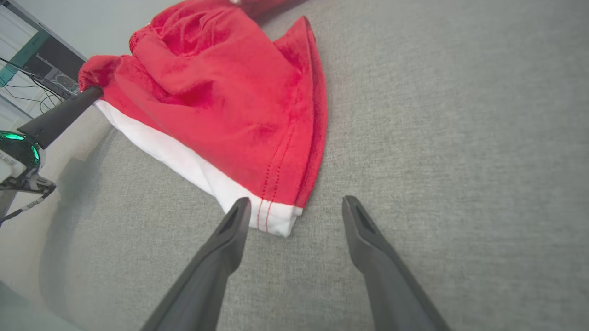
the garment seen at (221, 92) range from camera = 15 cm
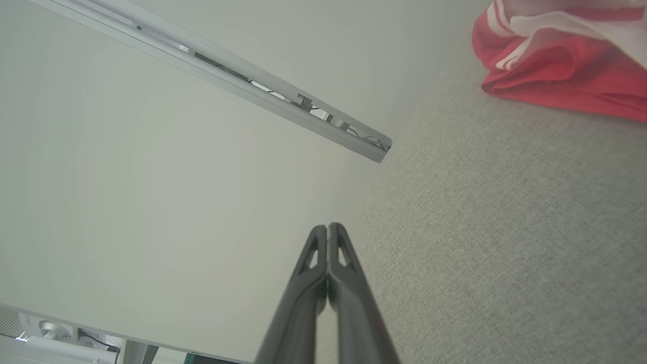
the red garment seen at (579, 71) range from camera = 15 cm
